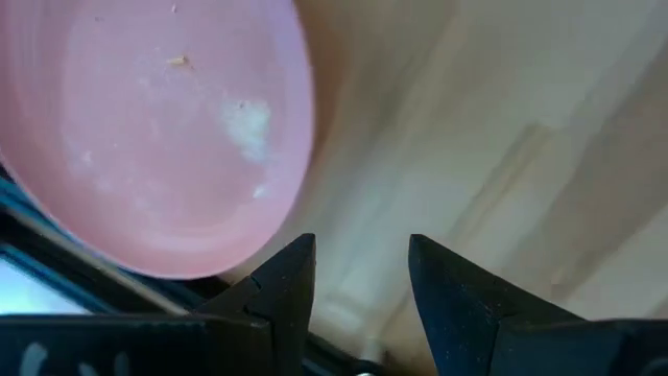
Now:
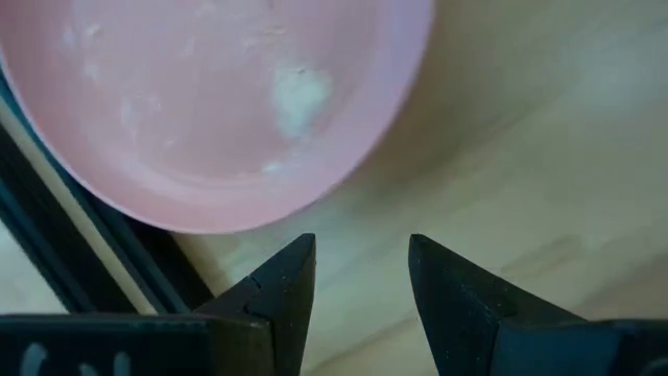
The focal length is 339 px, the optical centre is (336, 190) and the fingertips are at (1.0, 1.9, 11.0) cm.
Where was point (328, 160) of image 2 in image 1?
[290, 167]
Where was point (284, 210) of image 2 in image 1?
[276, 222]
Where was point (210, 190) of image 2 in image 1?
[221, 232]
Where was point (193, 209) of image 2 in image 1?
[214, 252]
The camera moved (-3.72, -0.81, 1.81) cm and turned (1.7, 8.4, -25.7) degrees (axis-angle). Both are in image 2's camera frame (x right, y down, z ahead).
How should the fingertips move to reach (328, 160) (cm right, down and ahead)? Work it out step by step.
Same point in image 1: (290, 167)
Lens distortion: small
Corrected for the turn = (290, 167) rotated by (-1.7, -8.4, 25.7) degrees = (253, 147)
Disparity in x = 253 − 328 = -75 px
Pixels from centre = 253 − 336 = -83 px
Depth = (focal length × move right − pixels from centre × move ahead) / disparity = (339 × (-3.72) − (-83) × 1.81) / (-75) = (-1261.08 − (-150.23)) / (-75) = -1110.85 / (-75) = 14.8 cm
Right of the camera = (x − centre x) × depth / focal length = (328 − 336) × 14.8 / 339 = -0.3 cm
Down from the camera = (y − centre y) × depth / focal length = (160 − 190) × 14.8 / 339 = -1.3 cm
Offset = (right, down, depth) − fingertips = (-0.3, -1.3, 14.8) − (1.0, 1.9, 11.0) = (-1.3, -3.2, 3.8) cm
Between the fingers? no
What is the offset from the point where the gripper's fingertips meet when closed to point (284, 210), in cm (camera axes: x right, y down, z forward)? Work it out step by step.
Same point in image 1: (276, 222)
Lens distortion: small
Corrected for the turn = (276, 222) rotated by (-1.7, -8.4, 25.7) degrees = (214, 192)
Disparity in x = 214 − 284 = -70 px
Pixels from centre = 214 − 336 = -122 px
Depth = (focal length × move right − pixels from centre × move ahead) / disparity = (339 × (-3.72) − (-122) × 1.81) / (-70) = (-1261.08 − (-220.82)) / (-70) = -1040.26 / (-70) = 14.9 cm
Right of the camera = (x − centre x) × depth / focal length = (284 − 336) × 14.9 / 339 = -2.3 cm
Down from the camera = (y − centre y) × depth / focal length = (210 − 190) × 14.9 / 339 = 0.9 cm
Offset = (right, down, depth) − fingertips = (-2.3, 0.9, 14.9) − (1.0, 1.9, 11.0) = (-3.3, -1.0, 3.9) cm
Between the fingers? no
